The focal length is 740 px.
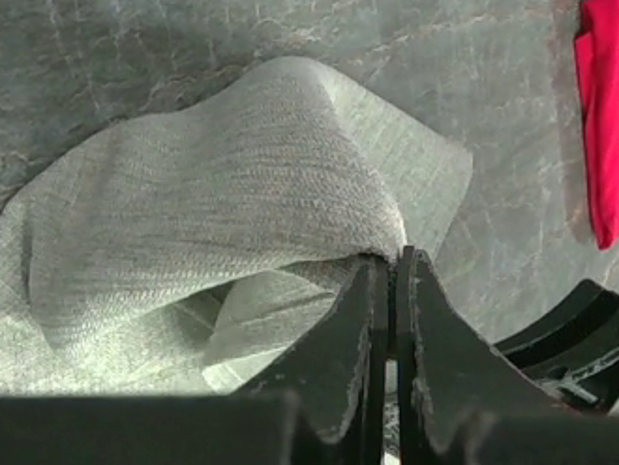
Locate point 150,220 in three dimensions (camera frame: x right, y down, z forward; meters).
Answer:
(-0.042, -0.004, 0.206)

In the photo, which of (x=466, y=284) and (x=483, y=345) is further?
(x=466, y=284)

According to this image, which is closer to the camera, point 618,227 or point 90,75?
point 90,75

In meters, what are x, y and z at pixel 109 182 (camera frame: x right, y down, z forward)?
(-0.059, -0.015, 0.230)

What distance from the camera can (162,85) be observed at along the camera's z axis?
0.26 metres

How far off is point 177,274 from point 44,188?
6.8cm

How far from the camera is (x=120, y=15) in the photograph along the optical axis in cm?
24.0

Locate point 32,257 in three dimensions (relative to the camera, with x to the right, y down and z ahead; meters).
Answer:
(-0.081, 0.007, 0.231)

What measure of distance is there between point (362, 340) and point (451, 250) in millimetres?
333

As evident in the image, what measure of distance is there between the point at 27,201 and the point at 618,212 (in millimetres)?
465

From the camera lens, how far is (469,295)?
45.4 cm

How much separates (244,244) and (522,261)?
14.36 inches

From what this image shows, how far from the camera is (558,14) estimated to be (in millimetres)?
457

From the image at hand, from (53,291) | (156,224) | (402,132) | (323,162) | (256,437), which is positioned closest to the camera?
(256,437)

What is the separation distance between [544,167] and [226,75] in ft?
0.95

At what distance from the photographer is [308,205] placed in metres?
0.17

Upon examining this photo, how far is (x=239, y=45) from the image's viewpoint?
27.7 cm

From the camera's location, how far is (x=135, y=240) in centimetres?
20.5

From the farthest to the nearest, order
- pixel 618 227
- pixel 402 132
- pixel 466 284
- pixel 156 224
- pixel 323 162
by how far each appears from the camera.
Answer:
pixel 618 227 → pixel 466 284 → pixel 402 132 → pixel 156 224 → pixel 323 162

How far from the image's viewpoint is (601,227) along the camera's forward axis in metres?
0.57

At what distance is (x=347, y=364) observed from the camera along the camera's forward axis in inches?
3.56

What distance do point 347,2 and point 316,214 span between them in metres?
0.18

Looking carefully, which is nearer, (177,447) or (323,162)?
(177,447)
